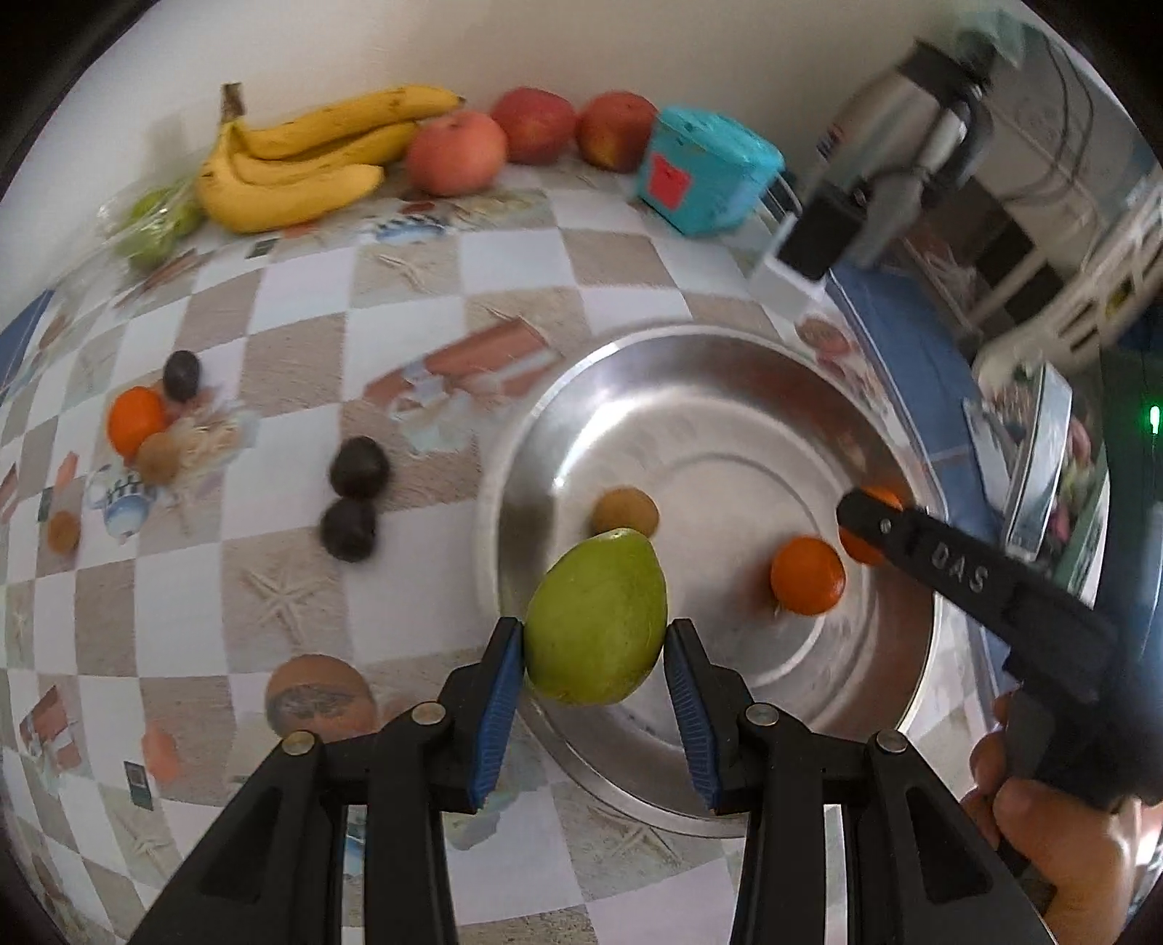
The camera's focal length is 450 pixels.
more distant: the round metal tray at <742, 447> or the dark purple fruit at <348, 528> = The round metal tray
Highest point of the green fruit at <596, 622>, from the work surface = 3.0 inches
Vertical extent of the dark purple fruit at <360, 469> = 0.7 inches
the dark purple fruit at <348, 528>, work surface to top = 0.8 inches
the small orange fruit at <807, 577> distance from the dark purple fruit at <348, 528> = 7.5 inches
